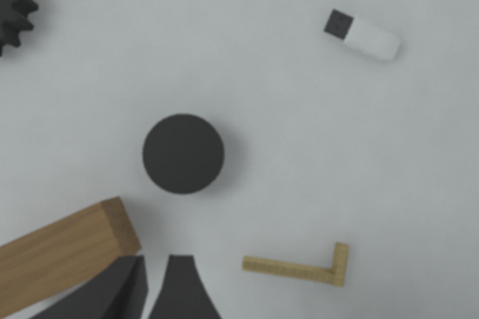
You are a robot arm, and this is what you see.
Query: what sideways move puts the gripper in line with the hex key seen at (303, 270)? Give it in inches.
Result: right by 2.1 inches
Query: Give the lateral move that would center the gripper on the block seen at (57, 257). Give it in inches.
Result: left by 2.3 inches
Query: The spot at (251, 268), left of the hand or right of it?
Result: right
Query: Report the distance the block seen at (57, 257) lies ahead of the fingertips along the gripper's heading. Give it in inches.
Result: 2.1 inches
